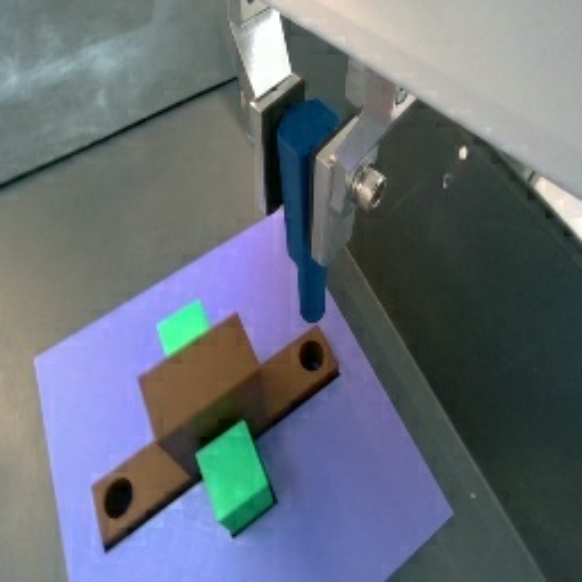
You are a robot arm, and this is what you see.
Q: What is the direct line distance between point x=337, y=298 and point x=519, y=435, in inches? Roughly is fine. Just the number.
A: 7
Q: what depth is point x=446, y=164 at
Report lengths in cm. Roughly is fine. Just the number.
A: 27
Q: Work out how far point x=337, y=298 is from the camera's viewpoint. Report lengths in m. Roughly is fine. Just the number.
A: 0.36
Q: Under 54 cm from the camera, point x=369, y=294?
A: yes
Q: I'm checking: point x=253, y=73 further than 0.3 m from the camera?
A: no
